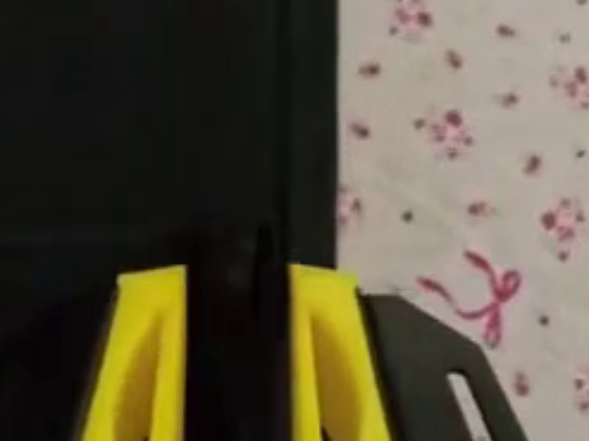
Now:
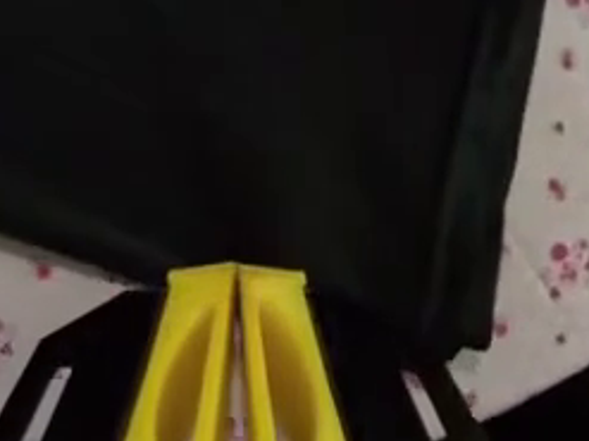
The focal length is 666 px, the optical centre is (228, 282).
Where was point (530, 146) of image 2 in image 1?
out of view
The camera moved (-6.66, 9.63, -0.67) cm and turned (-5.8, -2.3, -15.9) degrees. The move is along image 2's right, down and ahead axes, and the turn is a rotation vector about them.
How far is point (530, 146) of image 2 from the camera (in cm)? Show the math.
Match in image 1: out of view, so can't triangulate
Depth by eye ≈ 18.3 cm
